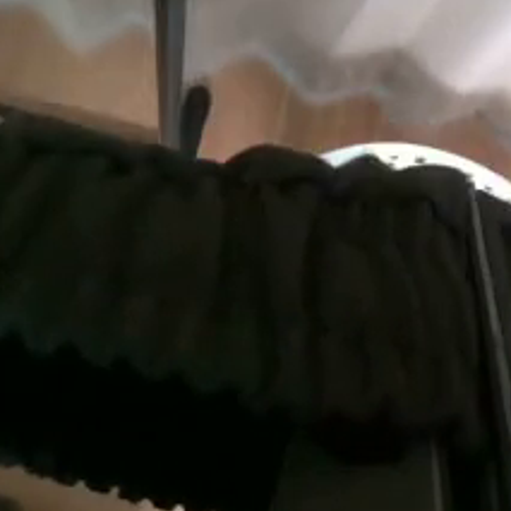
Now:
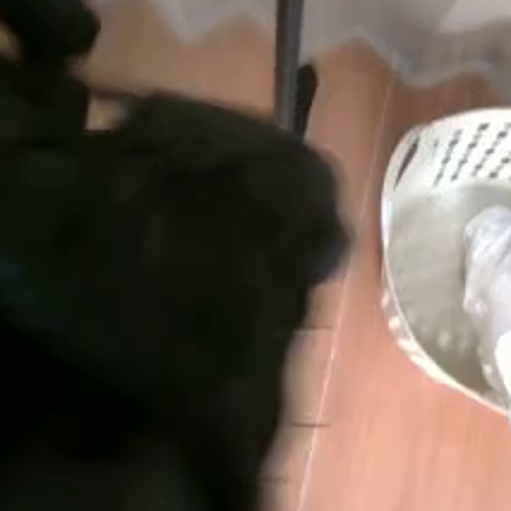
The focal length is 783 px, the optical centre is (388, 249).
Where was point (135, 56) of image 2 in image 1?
[21, 68]
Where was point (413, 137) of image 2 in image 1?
hidden
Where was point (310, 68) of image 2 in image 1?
[202, 88]
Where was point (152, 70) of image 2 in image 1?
[39, 83]
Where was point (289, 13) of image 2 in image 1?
[168, 56]
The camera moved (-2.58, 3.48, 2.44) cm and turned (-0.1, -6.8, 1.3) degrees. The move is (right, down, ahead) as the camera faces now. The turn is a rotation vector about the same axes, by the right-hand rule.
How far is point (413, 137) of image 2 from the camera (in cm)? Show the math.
Match in image 1: hidden, so can't triangulate
Depth by eye ≈ 92.8 cm
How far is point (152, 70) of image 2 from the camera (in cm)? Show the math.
Match in image 1: (39, 83)
Lens distortion: small
Without the rotation = (39, 83) rotated by (0.1, 6.8, -1.3) degrees = (142, 95)
Shift in y = 95 - 70 = 25 px
Pixels from centre = 95 - 249 = -154 px
Depth = (focal length * move down - pixels from centre * move ahead) / shift = (783 * 3.48 - (-154) * 2.44) / 25 = (2724.84 - (-375.76)) / 25 = 3100.6 / 25 = 124.0 cm
